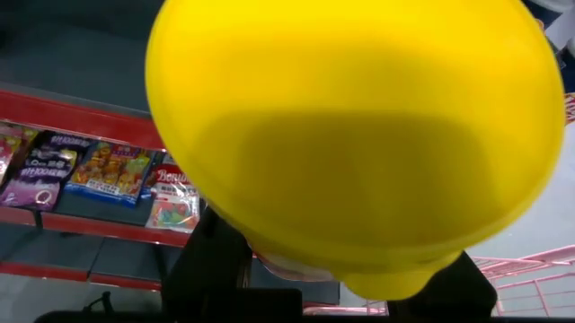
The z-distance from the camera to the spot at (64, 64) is 39 centimetres.
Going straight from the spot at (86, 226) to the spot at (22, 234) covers 49 centimetres.
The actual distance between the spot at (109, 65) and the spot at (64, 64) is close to 5 centimetres.
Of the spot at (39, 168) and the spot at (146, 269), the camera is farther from the spot at (146, 269).
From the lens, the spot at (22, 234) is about 97 centimetres away.
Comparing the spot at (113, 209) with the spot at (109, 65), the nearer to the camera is the spot at (109, 65).
